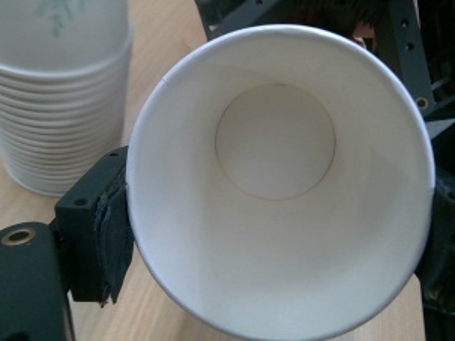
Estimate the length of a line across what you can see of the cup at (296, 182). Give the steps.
Actual span: about 7.5 cm
Edge pixels: (126, 182), (433, 182)
Span in the image = 433 - 126 = 307 px
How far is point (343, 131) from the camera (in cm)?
11.5
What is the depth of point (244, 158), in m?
0.138
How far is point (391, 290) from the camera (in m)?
0.079
